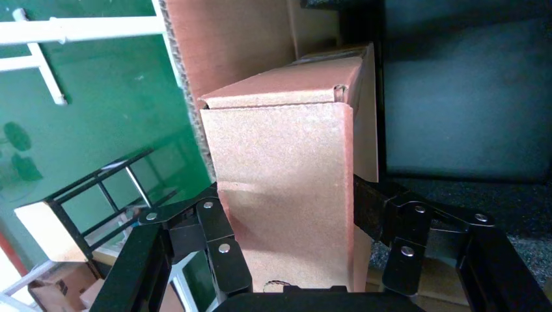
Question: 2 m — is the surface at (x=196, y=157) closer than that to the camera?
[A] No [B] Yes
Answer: B

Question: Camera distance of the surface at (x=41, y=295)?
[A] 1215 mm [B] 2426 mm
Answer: A

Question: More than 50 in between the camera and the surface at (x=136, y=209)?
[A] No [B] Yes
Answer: B

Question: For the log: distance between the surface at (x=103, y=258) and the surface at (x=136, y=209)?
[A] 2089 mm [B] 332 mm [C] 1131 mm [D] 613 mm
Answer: B

